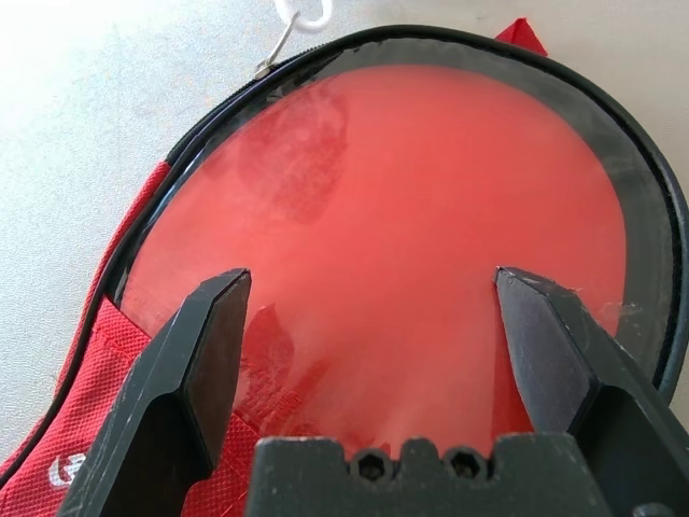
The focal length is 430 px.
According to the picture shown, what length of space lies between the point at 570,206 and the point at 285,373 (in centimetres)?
10.6

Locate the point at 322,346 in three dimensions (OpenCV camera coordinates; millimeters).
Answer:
(-5, 26, 127)

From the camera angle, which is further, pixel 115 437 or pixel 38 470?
pixel 38 470

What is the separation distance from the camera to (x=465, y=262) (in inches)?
5.26

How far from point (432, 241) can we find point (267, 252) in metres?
0.054

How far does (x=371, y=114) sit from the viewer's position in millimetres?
160

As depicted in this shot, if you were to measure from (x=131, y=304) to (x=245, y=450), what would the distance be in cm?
5.9

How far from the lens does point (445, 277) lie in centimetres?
13.3

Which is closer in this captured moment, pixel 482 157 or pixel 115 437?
pixel 115 437

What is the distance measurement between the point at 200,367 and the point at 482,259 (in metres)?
0.091

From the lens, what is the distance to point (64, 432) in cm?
12.2

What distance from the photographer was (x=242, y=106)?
0.162m

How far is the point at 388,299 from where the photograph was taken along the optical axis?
13.2 centimetres

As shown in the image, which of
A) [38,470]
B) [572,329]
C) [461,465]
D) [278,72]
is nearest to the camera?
[461,465]

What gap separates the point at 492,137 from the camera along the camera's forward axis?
0.493ft

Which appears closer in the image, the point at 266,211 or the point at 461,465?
the point at 461,465

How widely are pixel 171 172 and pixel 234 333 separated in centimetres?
7.4

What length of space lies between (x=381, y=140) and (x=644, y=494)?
0.403ft

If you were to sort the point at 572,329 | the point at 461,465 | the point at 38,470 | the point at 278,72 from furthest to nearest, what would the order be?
1. the point at 278,72
2. the point at 38,470
3. the point at 572,329
4. the point at 461,465

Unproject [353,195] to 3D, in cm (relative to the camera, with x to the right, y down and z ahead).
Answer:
(0.5, -2.1, 14.5)

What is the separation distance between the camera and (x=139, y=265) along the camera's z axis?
0.461 ft

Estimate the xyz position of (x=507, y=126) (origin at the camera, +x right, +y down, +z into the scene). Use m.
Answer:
(0.061, -0.047, 0.152)

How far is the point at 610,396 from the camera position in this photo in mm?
75
